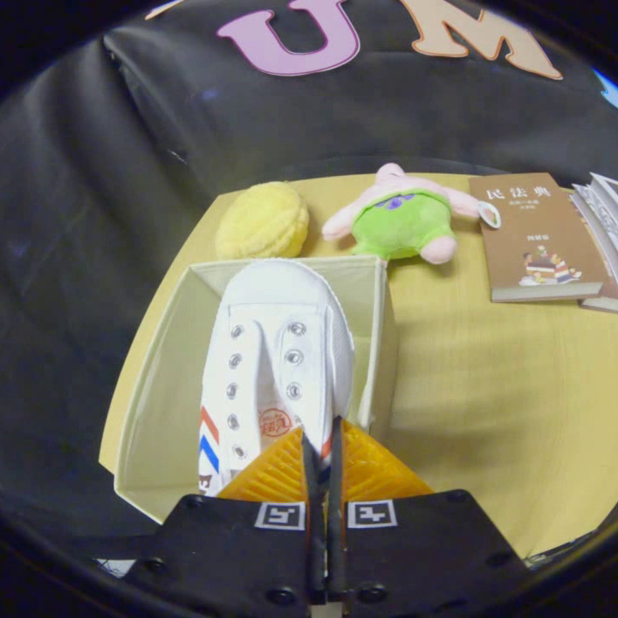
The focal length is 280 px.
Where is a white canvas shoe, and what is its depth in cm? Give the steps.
Pixel: (279, 363)
Edges: (203, 374), (352, 385)
Span in the image = √((352 − 203)² + (385 − 374)²) = 149 px
True span ≈ 7.9 cm
Depth = focal length × true span ÷ span in the image = 280 × 7.9 ÷ 149 = 14.8 cm
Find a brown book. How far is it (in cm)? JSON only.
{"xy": [546, 267], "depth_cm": 27.7}
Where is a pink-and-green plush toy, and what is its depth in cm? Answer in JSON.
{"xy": [397, 217], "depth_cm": 32.3}
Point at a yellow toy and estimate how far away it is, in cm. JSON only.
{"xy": [263, 224], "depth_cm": 39.7}
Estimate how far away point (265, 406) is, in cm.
12.8
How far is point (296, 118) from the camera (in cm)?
52.7
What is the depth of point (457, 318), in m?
0.35
